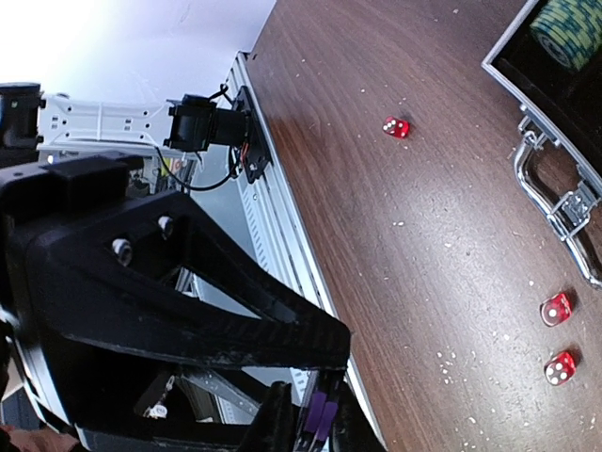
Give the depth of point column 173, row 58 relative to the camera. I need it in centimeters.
About 55.5 centimeters from the camera.

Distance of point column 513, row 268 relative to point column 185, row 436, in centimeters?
About 20.7 centimeters, straight-line.

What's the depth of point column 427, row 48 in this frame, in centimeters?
Point column 427, row 48 sits about 23.5 centimeters away.

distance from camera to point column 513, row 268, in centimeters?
Estimated at 18.2 centimeters.

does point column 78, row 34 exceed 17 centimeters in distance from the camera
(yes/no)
Yes.

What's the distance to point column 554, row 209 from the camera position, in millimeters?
It's about 147 millimeters away.

